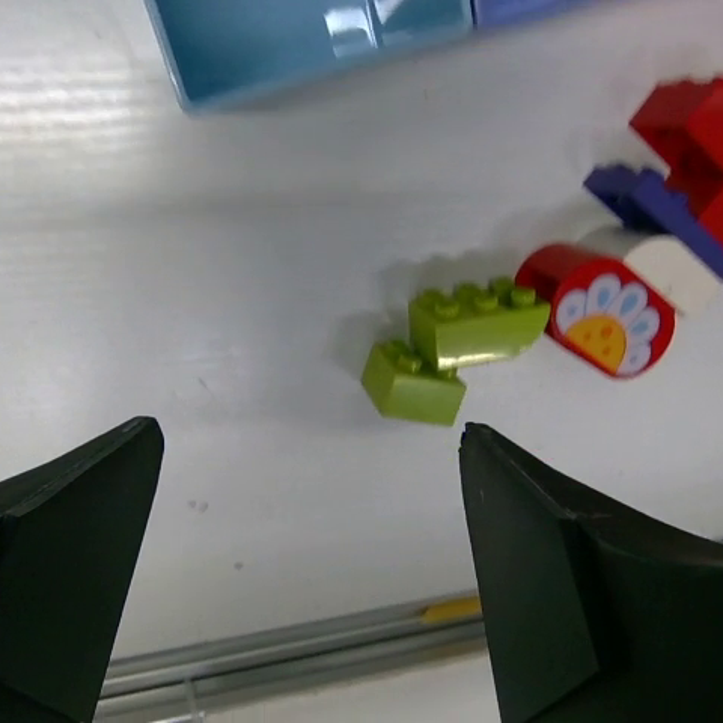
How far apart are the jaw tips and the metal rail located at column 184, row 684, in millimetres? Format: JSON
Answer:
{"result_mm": 224}
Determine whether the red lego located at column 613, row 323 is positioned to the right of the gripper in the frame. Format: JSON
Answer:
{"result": true}
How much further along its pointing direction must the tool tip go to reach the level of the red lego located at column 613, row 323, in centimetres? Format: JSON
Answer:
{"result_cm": 8.2}
